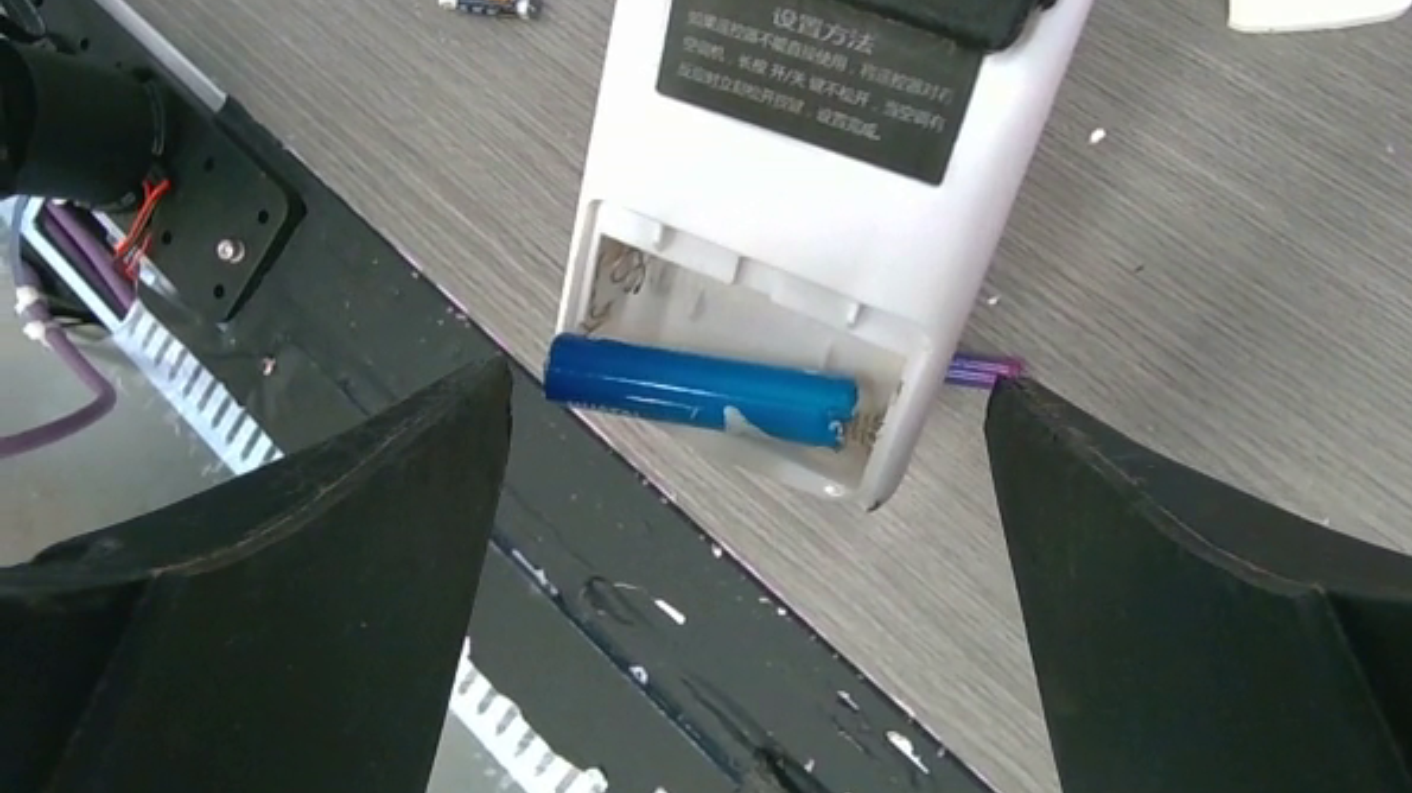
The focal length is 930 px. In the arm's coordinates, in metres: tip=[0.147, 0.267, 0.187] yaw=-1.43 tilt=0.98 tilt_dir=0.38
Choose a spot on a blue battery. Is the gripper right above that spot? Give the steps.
Blue battery: pixel (656, 383)
Going straight down, the gripper lands at: (745, 386)
Error right in the image ≈ -0.002 m
Error up in the image ≈ 0.002 m
Image right, in the arm's axes = (cos(yaw), sin(yaw)) = (cos(-1.43), sin(-1.43)) = (0.140, -0.990)
Image up, in the arm's axes = (-sin(yaw), cos(yaw)) = (0.990, 0.140)
Move = error right × image right + error up × image up = -0.002 × (0.140, -0.990) + 0.002 × (0.990, 0.140) = (0.002, 0.002) m
Goal = tip + move = (0.147, 0.267) + (0.002, 0.002) = (0.149, 0.269) m
Length of the move = √(0.002² + 0.002²) = 0.003 m
Lined up (within 0.02 m)? 0.003 < 0.02, so yes
